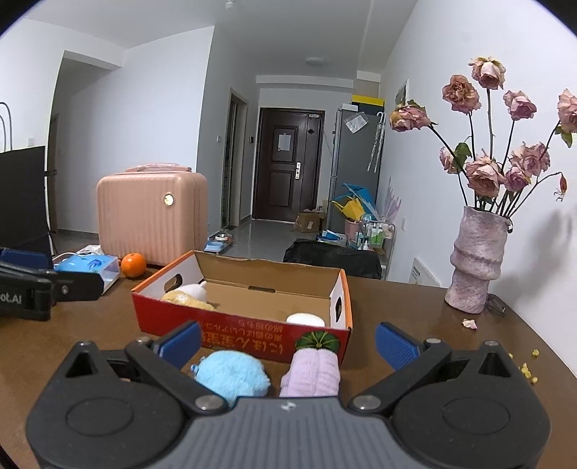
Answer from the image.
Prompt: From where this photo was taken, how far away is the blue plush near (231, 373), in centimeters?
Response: Roughly 27.7 cm.

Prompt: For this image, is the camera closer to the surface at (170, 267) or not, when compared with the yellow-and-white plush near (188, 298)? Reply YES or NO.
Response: NO

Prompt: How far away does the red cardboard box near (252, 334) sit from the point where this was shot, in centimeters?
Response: The red cardboard box near (252, 334) sits about 34.2 cm away.

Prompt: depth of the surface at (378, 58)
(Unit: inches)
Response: That's 95.9 in.

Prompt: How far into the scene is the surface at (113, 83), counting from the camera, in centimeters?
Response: I'd estimate 233.9 cm.

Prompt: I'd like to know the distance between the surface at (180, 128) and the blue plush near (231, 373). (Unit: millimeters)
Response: That's roughly 2914 mm.

